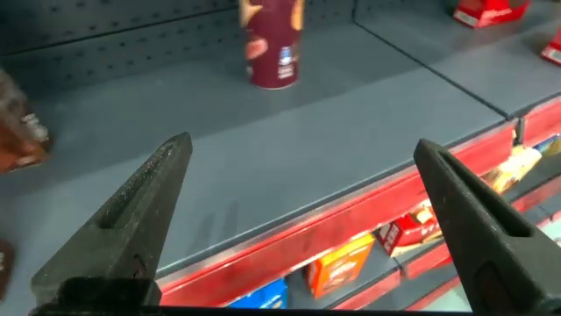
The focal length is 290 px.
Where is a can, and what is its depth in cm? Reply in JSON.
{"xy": [272, 17], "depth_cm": 26.9}
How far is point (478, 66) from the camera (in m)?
0.362
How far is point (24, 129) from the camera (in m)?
0.245
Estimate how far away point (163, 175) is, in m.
0.100
